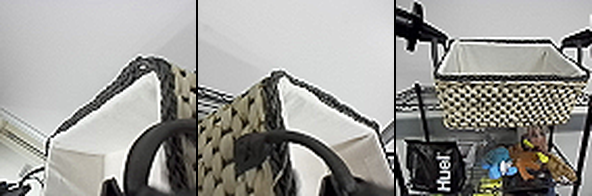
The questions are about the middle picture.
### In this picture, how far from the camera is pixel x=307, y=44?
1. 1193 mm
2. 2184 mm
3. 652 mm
3.

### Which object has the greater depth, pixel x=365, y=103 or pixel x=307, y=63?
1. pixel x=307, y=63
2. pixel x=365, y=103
2.

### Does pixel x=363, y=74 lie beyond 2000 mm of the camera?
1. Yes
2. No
2.

